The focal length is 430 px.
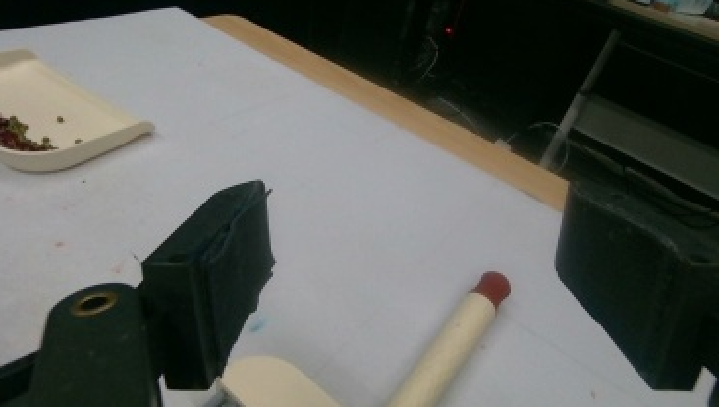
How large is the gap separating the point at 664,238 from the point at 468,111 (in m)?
1.959

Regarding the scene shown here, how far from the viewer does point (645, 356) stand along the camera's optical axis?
72 millimetres

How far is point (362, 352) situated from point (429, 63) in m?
1.764

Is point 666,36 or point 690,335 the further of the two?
point 666,36

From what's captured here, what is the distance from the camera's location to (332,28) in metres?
1.436

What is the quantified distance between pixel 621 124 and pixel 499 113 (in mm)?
498

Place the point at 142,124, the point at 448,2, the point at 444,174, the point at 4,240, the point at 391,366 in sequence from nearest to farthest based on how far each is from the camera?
1. the point at 391,366
2. the point at 4,240
3. the point at 142,124
4. the point at 444,174
5. the point at 448,2

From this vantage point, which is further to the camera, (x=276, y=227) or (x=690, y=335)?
(x=276, y=227)

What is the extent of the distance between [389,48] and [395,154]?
1.309 m

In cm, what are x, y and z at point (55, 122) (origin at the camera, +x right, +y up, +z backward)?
(-25.4, 6.8, -36.8)

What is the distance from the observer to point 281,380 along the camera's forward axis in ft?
0.691

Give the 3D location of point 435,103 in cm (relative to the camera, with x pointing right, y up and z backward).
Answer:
(35.6, 46.9, -197.1)

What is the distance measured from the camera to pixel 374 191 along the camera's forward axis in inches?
14.55

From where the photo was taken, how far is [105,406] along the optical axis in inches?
1.94

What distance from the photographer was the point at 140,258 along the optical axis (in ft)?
0.916

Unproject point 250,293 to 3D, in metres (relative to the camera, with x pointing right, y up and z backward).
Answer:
(-0.022, -0.018, -0.088)

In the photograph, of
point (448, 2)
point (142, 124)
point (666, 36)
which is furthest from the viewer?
point (448, 2)

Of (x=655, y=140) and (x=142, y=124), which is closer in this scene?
(x=142, y=124)

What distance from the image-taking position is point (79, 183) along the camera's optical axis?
319 millimetres

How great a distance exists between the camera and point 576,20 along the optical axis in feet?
4.564

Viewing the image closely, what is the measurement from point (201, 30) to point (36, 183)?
0.325 meters

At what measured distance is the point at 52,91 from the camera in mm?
402

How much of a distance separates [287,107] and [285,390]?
12.35 inches
